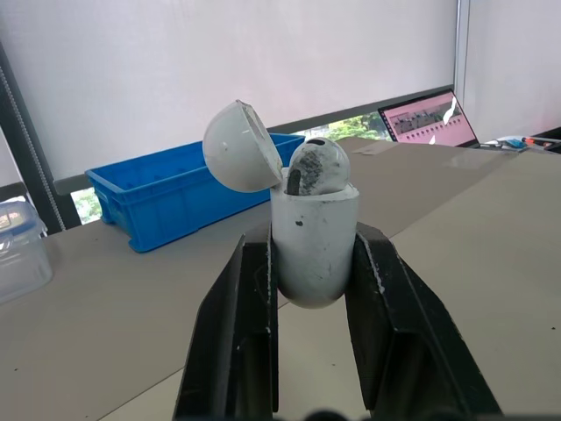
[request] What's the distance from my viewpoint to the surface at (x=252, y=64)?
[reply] Roughly 866 mm from the viewpoint.
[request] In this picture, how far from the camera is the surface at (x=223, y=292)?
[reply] Somewhere near 67 mm.
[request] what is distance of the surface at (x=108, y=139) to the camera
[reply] The surface at (x=108, y=139) sits about 710 mm away.
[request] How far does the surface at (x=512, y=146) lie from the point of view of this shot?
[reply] 1079 mm or so.
